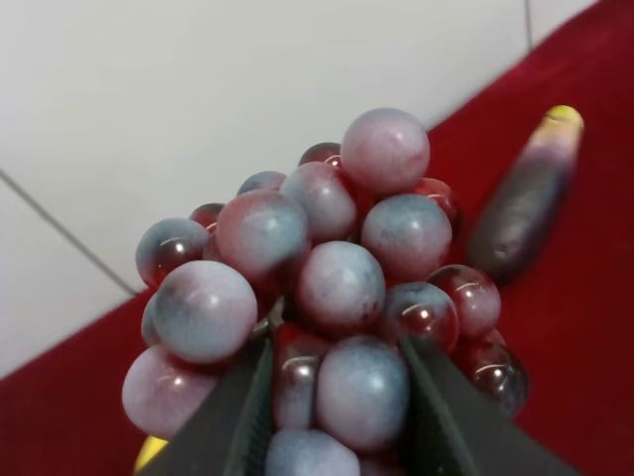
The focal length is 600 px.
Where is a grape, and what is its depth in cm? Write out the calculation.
Location: (337, 288)
Opposite edges: (331, 335), (352, 244)
Size in the image = sqrt((352 - 331)**2 + (335 - 244)**2) = 93 px
Actual size ~ 1.7 cm
Depth = focal length * actual size / size in the image = 600 * 1.7 / 93 = 11.0 cm
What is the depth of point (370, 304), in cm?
10.9
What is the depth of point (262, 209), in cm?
10.9
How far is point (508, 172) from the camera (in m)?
0.408
